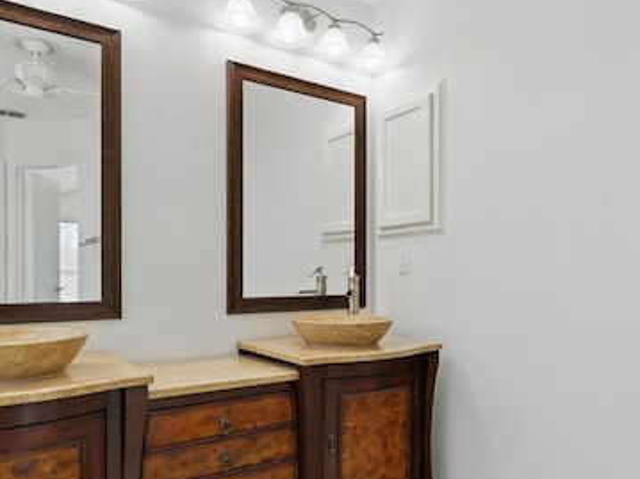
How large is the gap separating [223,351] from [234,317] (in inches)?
5.8

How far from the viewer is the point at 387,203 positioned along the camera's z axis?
2499 mm

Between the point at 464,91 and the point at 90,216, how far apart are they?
1.56 meters

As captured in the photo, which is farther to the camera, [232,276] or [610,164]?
[232,276]

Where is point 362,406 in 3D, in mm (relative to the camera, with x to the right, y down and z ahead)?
(156, 621, 1837)

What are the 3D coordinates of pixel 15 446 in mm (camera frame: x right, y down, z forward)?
(-742, 504, 1195)

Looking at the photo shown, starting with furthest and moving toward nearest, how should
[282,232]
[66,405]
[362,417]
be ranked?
1. [282,232]
2. [362,417]
3. [66,405]

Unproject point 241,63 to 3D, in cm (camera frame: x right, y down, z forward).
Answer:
(-33, -74, 220)

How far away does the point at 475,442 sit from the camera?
6.65 ft

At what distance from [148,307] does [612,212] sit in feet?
5.40

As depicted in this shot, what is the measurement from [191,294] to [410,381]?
3.07 ft

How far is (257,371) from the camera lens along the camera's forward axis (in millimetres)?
1717

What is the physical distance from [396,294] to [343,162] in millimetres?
696

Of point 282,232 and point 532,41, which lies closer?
point 532,41

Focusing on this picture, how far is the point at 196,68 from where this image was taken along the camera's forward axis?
2087 millimetres

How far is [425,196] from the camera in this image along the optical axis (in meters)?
2.29

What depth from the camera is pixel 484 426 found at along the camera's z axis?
200 cm

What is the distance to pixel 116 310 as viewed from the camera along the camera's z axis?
5.99 feet

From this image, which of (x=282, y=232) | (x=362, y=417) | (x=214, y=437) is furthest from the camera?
(x=282, y=232)

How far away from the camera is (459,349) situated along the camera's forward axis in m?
2.11

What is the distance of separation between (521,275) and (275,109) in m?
1.26

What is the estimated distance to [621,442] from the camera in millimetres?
1583

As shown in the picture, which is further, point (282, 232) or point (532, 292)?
point (282, 232)
